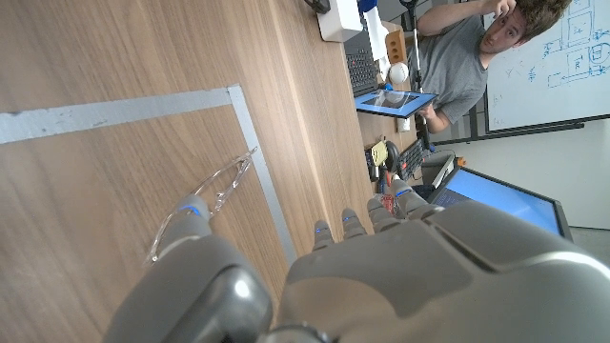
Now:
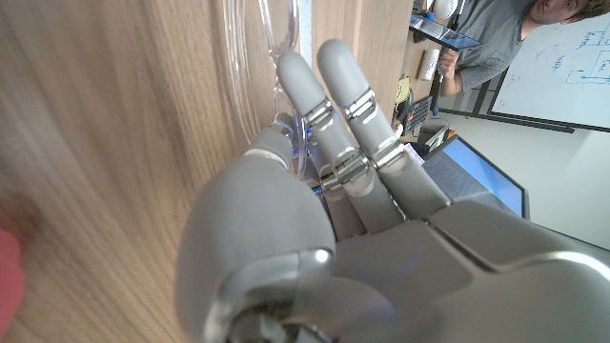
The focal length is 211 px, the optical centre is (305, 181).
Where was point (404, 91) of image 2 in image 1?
[382, 153]
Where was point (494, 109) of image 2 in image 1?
[491, 128]
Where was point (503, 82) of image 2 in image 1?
[488, 103]
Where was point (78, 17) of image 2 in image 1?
[98, 237]
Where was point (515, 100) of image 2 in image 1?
[507, 115]
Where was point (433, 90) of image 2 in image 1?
[420, 133]
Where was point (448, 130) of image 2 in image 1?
[455, 158]
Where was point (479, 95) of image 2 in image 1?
[471, 120]
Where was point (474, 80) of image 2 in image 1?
[457, 112]
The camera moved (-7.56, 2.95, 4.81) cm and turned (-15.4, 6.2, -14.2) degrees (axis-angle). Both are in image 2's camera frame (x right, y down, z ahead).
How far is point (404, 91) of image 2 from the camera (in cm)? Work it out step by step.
Match in image 1: (382, 153)
Lens distortion: small, but non-square pixels can throw off triangulation
Depth by eye: about 58.6 cm
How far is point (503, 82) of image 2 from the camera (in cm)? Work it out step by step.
Match in image 1: (488, 103)
Lens distortion: small, but non-square pixels can throw off triangulation
Depth by eye: about 141.0 cm
